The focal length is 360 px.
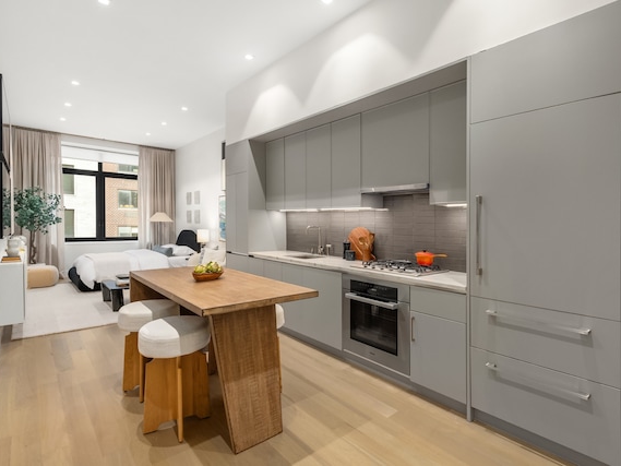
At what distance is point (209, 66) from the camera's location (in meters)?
4.25

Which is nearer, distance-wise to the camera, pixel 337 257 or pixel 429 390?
pixel 429 390

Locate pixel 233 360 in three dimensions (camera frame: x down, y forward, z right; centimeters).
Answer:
(70, 198, -42)

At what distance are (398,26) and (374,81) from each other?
41 cm

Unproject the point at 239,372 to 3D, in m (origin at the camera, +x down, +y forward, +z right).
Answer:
(0.78, 2.00, -0.39)

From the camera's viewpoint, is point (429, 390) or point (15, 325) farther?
point (15, 325)

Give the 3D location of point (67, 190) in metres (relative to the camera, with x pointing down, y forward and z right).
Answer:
(-0.96, 8.16, -5.47)

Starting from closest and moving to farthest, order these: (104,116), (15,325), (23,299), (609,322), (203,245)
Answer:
(609,322), (23,299), (15,325), (104,116), (203,245)

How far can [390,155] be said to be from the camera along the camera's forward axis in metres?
3.01

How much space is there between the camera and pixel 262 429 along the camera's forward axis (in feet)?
6.77

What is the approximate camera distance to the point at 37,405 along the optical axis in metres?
2.48

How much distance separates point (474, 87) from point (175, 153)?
27.6 feet

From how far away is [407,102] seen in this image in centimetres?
289

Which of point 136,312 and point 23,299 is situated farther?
point 23,299

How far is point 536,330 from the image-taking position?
1.92m

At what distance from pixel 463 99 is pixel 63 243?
835 centimetres

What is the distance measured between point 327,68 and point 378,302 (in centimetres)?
219

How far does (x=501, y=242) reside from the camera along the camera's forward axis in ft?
6.81

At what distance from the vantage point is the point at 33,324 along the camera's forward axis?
433 cm

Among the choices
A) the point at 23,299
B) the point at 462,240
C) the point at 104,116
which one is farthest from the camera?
the point at 104,116

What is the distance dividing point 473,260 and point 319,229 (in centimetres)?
224

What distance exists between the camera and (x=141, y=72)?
4.51m

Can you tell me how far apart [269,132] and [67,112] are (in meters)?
4.39
